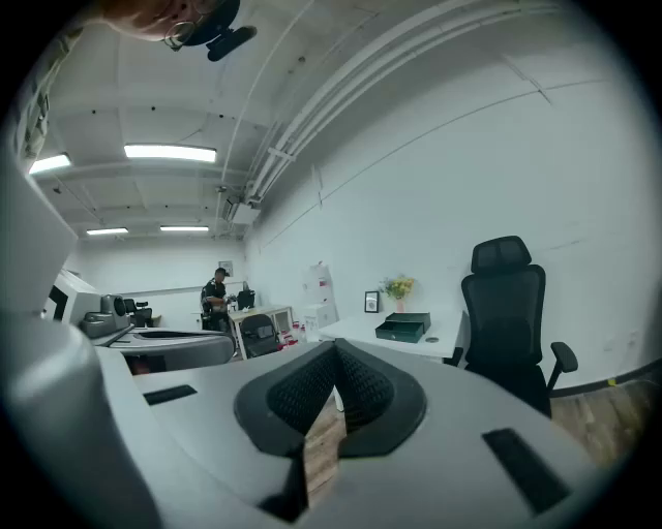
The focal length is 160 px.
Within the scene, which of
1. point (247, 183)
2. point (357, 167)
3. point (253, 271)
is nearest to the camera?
point (357, 167)

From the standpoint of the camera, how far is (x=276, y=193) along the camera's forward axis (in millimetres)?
3037

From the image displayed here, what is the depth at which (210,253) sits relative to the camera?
13.976 feet

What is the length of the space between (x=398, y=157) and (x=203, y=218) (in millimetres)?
4702

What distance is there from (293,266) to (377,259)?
1556 mm

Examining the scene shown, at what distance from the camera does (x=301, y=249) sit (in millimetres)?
2359

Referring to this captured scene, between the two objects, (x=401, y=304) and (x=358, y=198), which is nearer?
(x=401, y=304)

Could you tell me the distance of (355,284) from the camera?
1625 mm

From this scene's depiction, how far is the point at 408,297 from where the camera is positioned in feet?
3.98

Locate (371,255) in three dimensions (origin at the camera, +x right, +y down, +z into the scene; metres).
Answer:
(0.369, -0.030, 1.475)

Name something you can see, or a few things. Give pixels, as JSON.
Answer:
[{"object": "dark box", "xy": [403, 330]}]

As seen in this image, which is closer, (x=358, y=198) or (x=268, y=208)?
(x=358, y=198)

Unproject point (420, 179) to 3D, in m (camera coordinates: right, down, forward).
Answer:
(0.707, -0.647, 1.096)

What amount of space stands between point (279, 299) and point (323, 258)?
1.59 m

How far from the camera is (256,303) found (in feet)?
13.88

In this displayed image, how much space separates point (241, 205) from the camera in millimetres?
2837

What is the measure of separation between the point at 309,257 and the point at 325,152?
1.51 metres

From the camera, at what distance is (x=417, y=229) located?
115.1 centimetres
